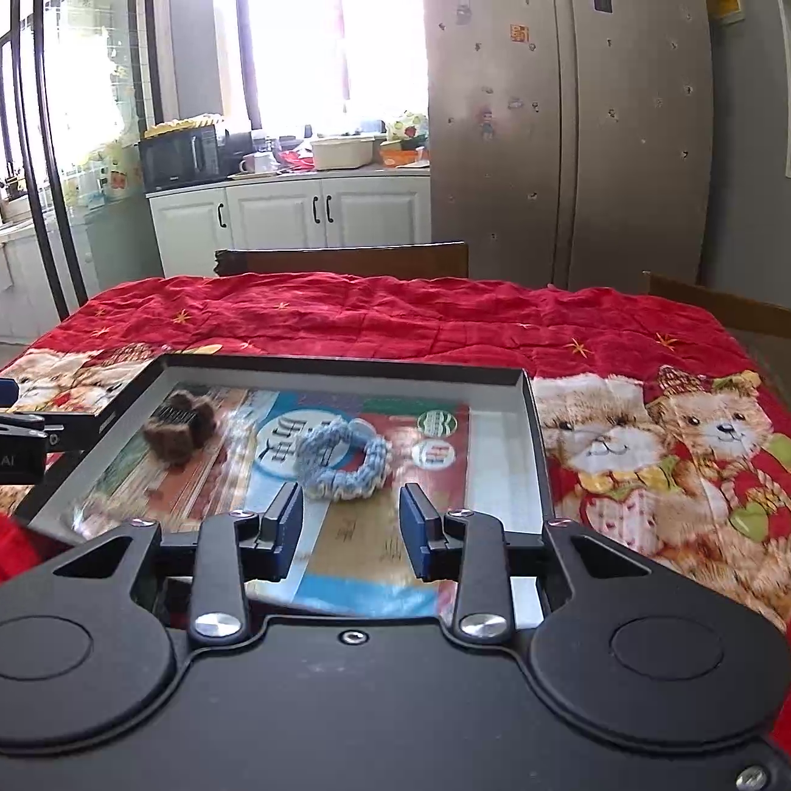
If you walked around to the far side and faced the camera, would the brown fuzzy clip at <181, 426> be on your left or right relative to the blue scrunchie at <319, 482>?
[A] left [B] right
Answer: B
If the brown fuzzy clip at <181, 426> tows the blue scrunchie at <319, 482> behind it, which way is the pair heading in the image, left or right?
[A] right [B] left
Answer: B
